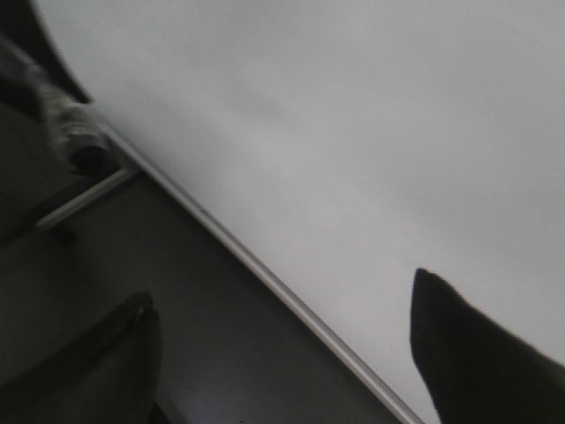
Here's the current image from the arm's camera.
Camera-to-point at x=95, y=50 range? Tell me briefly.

54.2 centimetres.

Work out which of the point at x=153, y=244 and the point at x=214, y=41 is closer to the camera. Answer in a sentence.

That would be the point at x=214, y=41.

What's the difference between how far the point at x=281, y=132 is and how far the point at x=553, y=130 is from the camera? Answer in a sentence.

That's about 12.7 centimetres.

